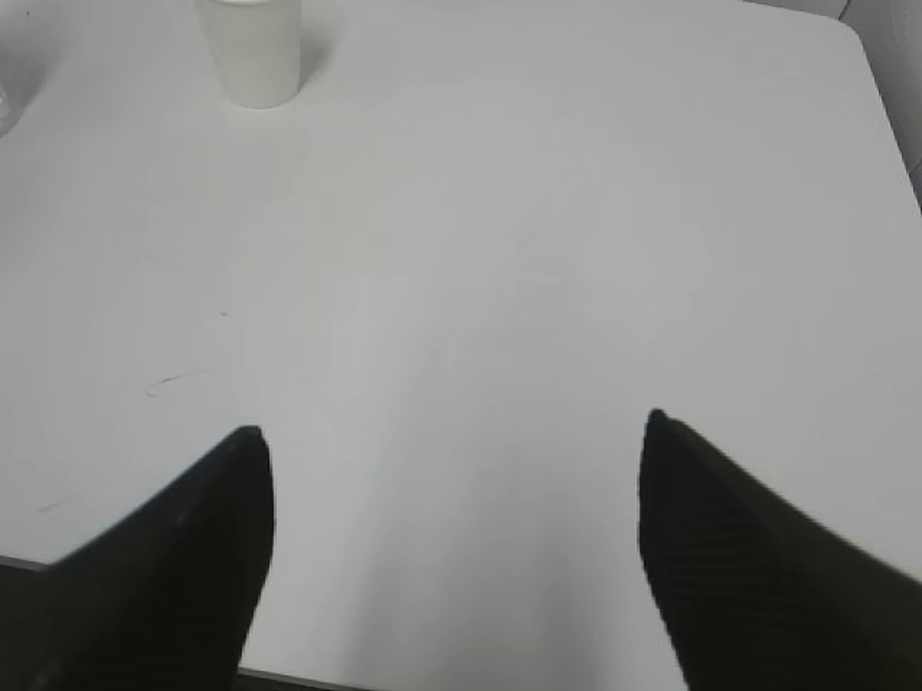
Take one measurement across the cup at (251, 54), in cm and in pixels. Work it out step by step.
Physical size ≈ 5.6 cm
Endpoints: (212, 54), (300, 54)
Size in the image = 300 − 212 = 88 px
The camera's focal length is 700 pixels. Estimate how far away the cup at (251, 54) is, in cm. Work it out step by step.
Depth = focal length × physical size / size in the image = 700 × 5.6 / 88 = 44.5 cm
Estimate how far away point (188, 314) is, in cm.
38.6
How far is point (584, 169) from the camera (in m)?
0.49
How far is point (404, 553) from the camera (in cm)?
32.4
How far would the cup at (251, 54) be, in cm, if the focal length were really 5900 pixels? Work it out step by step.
Depth = focal length × physical size / size in the image = 5900 × 5.6 / 88 = 375.5 cm
